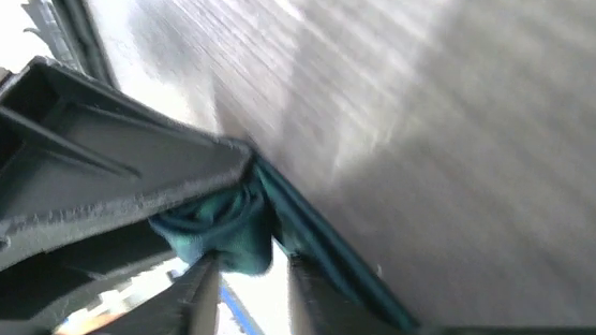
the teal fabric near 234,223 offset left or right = left 0.005 meters
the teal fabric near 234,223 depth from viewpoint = 0.140 meters
